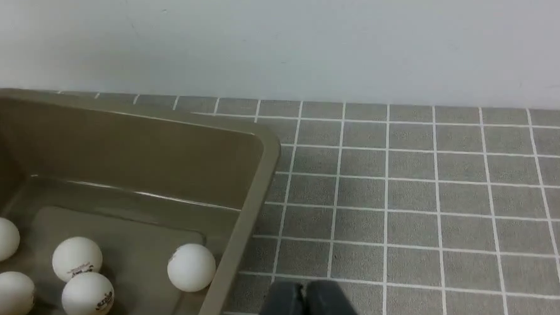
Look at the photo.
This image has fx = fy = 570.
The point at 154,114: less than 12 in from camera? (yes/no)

No

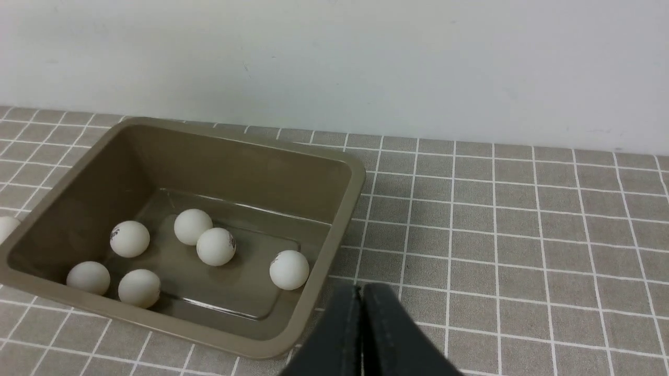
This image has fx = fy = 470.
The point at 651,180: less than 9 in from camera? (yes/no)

No

